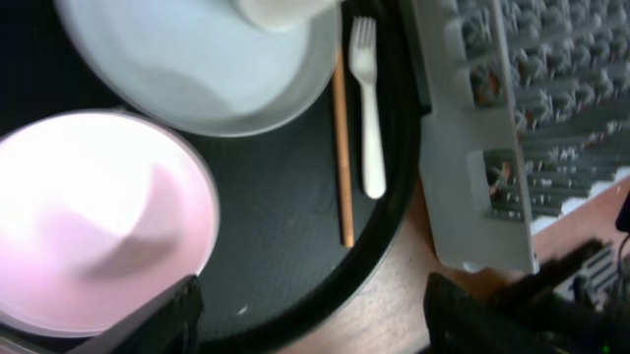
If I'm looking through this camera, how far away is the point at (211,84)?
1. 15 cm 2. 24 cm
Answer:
2. 24 cm
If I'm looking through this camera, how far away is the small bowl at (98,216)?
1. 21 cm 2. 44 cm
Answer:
1. 21 cm
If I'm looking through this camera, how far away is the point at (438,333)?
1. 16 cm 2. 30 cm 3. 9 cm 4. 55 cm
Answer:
3. 9 cm
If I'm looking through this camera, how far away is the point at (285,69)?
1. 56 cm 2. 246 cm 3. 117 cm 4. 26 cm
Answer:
4. 26 cm
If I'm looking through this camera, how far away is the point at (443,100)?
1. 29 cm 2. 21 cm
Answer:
1. 29 cm
